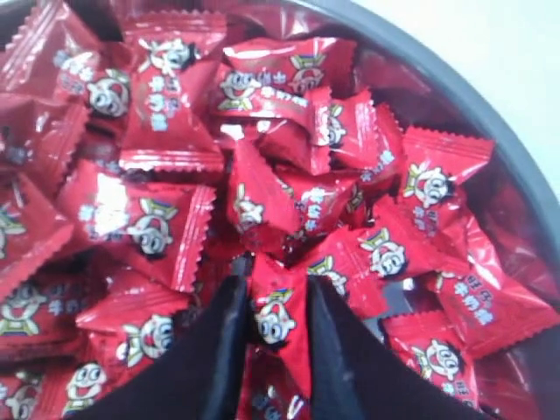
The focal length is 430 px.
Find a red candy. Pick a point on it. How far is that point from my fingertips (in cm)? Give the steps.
Where the fingertips would meet: pixel (276, 305), depth ≈ 12.0 cm
Red candy: pixel (276, 289), depth ≈ 10.3 cm
Forward = object depth - fingertip depth = 10.3 - 12.0 = -1.7 cm
Right of the fingertips ≈ 0.0 cm
Down from the fingertips ≈ -0.8 cm
Straight-line distance = sqrt(forward^2 + right^2 + down^2) = sqrt((-1.7)^2 + 0.0^2 + (-0.8)^2) = 1.9 cm
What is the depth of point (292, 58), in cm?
13.4
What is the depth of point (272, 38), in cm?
14.2
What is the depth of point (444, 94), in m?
0.136
